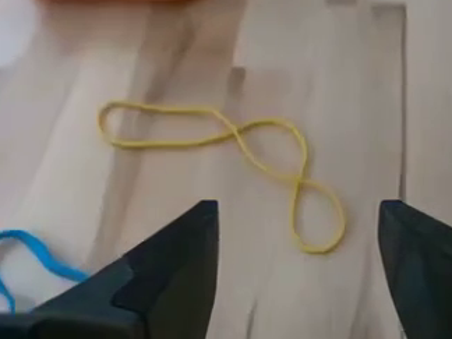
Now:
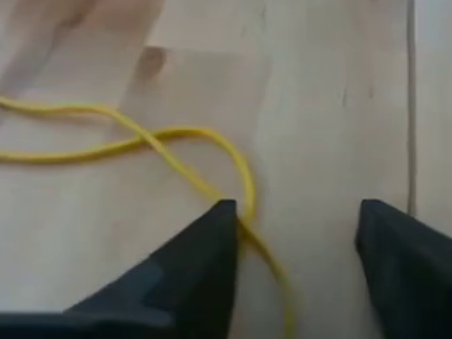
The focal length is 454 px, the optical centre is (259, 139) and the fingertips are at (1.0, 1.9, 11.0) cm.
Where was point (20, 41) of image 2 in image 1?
[150, 69]
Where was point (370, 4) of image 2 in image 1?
[375, 26]
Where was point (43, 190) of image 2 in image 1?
[187, 162]
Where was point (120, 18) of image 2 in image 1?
[212, 48]
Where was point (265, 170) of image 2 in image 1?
[314, 145]
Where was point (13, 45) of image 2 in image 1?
[146, 72]
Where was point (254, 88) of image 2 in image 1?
[304, 91]
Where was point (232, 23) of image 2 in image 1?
[286, 46]
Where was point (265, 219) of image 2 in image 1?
[314, 177]
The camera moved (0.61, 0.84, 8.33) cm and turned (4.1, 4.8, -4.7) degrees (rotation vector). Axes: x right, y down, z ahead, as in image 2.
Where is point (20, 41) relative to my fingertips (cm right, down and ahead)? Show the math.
Same point in image 1: (150, 69)
Lens distortion: small
Corrected for the turn = (150, 69) rotated by (-4.1, -4.8, 4.7) degrees = (115, 90)
Shift in x = 115 - 20 = 95 px
Pixels from centre = 115 - 259 = -144 px
Depth = (focal length × move right - pixels from centre × move ahead) / shift = (454 × 0.61 - (-144) × 8.33) / 95 = (276.94 - (-1199.52)) / 95 = 1476.46 / 95 = 15.5 cm
Right of the camera = (x - centre x) × depth / focal length = (20 - 259) × 15.5 / 454 = -8.2 cm
Down from the camera = (y - centre y) × depth / focal length = (41 - 139) × 15.5 / 454 = -3.3 cm
Offset = (right, down, depth) - fingertips = (-8.2, -3.3, 15.5) - (1.0, 1.9, 11.0) = (-9.2, -5.2, 4.5) cm
Between the fingers? no
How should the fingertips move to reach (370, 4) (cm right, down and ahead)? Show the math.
Same point in image 1: (375, 26)
Lens distortion: small
Corrected for the turn = (375, 26) rotated by (-4.1, -4.8, 4.7) degrees = (341, 70)
Shift in y = 70 - 4 = 66 px
Pixels from centre = 70 - 139 = -69 px
Depth = (focal length × move down - pixels from centre × move ahead) / shift = (454 × 0.84 - (-69) × 8.33) / 66 = (381.36 - (-574.77)) / 66 = 956.13 / 66 = 14.5 cm
Right of the camera = (x - centre x) × depth / focal length = (370 - 259) × 14.5 / 454 = 3.5 cm
Down from the camera = (y - centre y) × depth / focal length = (4 - 139) × 14.5 / 454 = -4.3 cm
Offset = (right, down, depth) - fingertips = (3.5, -4.3, 14.5) - (1.0, 1.9, 11.0) = (2.5, -6.2, 3.5) cm
Between the fingers? no
